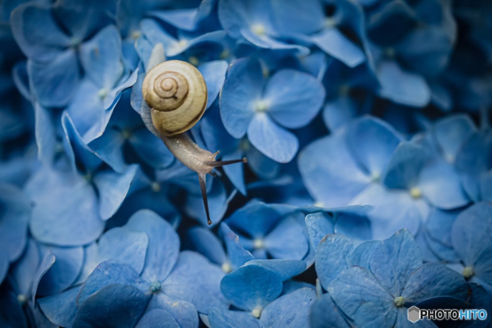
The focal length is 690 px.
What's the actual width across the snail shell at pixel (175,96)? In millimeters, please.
16 millimeters
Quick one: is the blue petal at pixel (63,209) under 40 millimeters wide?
yep
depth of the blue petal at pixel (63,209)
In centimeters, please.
16.9 centimeters
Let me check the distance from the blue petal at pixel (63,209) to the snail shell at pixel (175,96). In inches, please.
1.7 inches
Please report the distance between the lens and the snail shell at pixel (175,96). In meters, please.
0.151 meters
